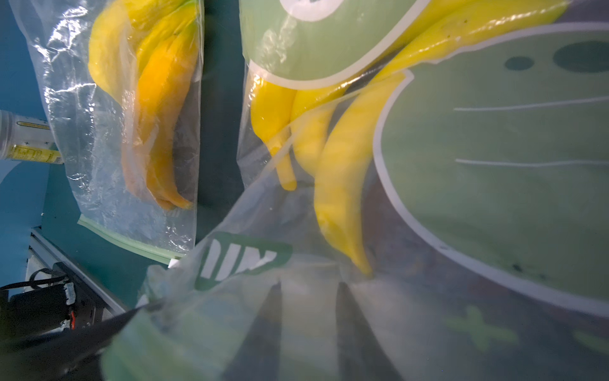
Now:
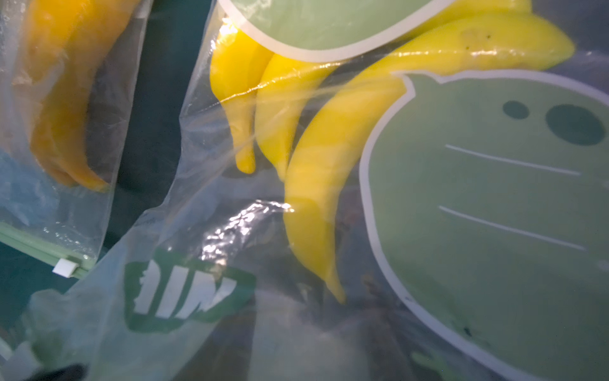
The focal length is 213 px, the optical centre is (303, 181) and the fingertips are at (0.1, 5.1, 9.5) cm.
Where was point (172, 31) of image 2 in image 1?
[217, 84]
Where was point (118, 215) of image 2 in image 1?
[202, 224]
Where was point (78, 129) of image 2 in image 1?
[170, 167]
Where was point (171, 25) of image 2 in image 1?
[215, 81]
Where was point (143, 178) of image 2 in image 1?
[213, 194]
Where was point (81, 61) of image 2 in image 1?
[167, 121]
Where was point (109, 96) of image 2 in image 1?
[185, 140]
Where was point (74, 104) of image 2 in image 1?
[166, 151]
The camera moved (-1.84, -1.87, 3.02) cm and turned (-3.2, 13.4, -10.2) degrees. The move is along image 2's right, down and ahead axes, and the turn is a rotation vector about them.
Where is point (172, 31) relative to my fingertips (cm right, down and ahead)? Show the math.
Match in image 1: (217, 84)
Lens distortion: small
With the camera's turn undone = (217, 84) rotated by (3.2, -13.4, 10.2) degrees = (172, 35)
Parallax in y = 35 - 31 = 4 px, too small to triangulate
Depth by eye ≈ 17.5 cm
Right of the camera ≈ -10.8 cm
Down from the camera ≈ -11.5 cm
From the fingertips = (right, down, depth) - fingertips = (-10.8, -11.5, 17.5) - (0.1, 5.1, 9.5) = (-10.9, -16.6, 8.0) cm
Would the fingertips close on that exact spot? no
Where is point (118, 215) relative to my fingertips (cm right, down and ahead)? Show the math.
Match in image 1: (202, 224)
Lens distortion: small
With the camera's turn undone = (202, 224) rotated by (3.2, -13.4, 10.2) degrees = (127, 191)
Parallax in y = 191 - 215 = -24 px
Pixels from centre = 191 - 181 = 10 px
Depth = (focal length × move down - pixels from centre × move ahead) / parallax = (213 × (-1.87) - 10 × 3.02) / (-24) = (-398.31 - 30.2) / (-24) = -428.51 / (-24) = 17.9 cm
Right of the camera = (x - centre x) × depth / focal length = (118 - 303) × 17.9 / 213 = -15.5 cm
Down from the camera = (y - centre y) × depth / focal length = (215 - 181) × 17.9 / 213 = 2.9 cm
From the fingertips = (right, down, depth) - fingertips = (-15.5, 2.9, 17.9) - (0.1, 5.1, 9.5) = (-15.6, -2.2, 8.4) cm
Would the fingertips close on that exact spot? no
